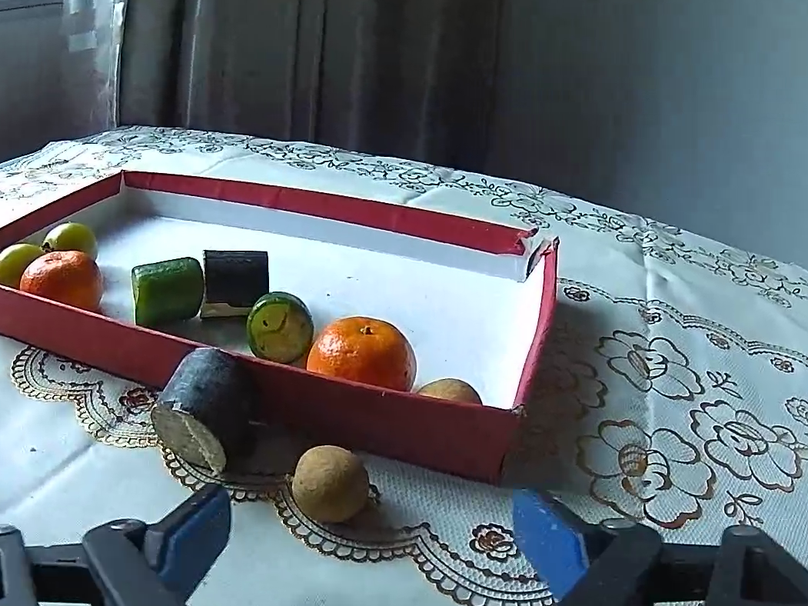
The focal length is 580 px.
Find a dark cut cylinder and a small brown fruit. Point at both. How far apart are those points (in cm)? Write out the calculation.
Dark cut cylinder: at (204, 407), depth ~ 18.9 cm
Small brown fruit: at (332, 480), depth ~ 17.9 cm
Gap in the image plane ~ 4.9 cm
Depth gap = 18.9 - 17.9 = 1.0 cm
Straight-line distance = sqrt(gap in the image plane**2 + depth gap**2) = sqrt(4.9**2 + 1.0**2) = 5.0 cm
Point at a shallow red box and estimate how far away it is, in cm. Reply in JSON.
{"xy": [397, 251], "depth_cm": 36.8}
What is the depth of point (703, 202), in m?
0.946
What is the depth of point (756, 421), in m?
0.260
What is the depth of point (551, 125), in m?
1.140
